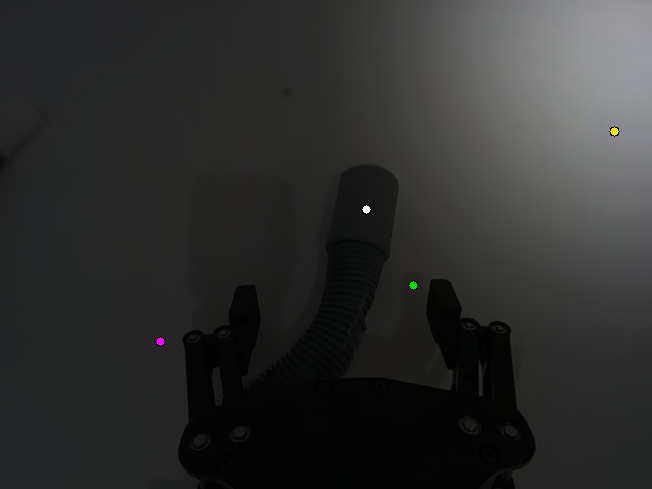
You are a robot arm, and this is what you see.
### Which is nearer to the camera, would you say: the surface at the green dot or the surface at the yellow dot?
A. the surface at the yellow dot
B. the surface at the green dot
B

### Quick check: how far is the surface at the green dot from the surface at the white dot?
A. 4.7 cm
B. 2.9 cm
A

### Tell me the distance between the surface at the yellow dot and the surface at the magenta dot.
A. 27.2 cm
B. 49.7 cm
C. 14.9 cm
A

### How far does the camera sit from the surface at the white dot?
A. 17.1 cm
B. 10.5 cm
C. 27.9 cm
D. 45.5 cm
A

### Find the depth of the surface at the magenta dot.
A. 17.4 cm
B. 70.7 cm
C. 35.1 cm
A

